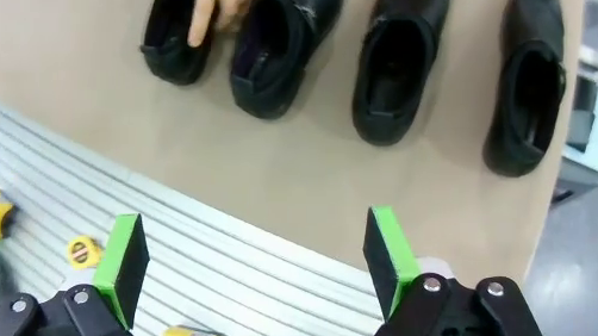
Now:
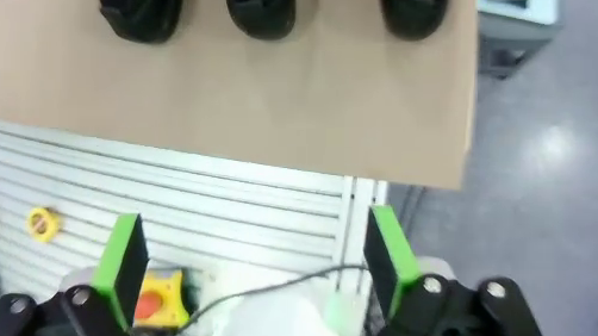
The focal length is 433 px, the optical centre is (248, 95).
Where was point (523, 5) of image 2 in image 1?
[582, 149]
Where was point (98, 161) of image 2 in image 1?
[160, 209]
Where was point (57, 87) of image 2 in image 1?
[150, 132]
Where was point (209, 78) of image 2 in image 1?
[310, 167]
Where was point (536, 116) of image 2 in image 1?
[564, 254]
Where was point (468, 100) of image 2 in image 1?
[537, 240]
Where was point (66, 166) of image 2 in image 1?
[124, 204]
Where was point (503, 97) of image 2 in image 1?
hidden
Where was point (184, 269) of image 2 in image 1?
[219, 335]
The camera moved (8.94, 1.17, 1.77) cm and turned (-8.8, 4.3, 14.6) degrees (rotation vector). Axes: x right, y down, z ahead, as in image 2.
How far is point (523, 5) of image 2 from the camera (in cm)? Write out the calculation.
Same point in image 1: (582, 149)
Lens distortion: too large to triangulate
Depth by eye ≈ 80.7 cm
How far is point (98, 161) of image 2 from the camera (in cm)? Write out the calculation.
Same point in image 1: (160, 209)
Lens distortion: too large to triangulate
Depth by eye ≈ 67.9 cm
